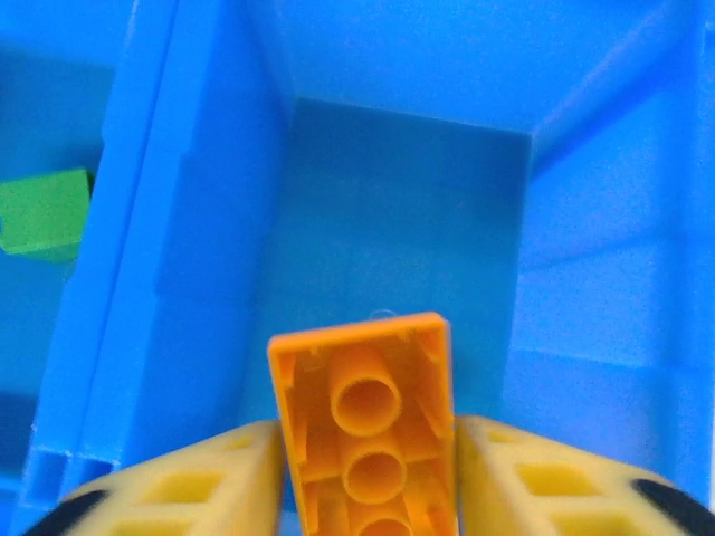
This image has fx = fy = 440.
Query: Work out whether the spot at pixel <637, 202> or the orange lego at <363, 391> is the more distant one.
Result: That would be the spot at pixel <637, 202>.
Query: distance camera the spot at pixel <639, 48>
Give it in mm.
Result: Somewhere near 142 mm.
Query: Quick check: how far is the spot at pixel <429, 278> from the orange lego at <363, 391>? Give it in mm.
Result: Best guess: 142 mm.
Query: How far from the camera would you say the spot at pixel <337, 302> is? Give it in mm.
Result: Roughly 216 mm.
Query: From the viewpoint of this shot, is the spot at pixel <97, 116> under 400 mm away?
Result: yes
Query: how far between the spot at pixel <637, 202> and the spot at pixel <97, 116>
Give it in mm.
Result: Approximately 246 mm.
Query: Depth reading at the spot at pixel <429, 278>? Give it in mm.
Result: I'd say 219 mm.
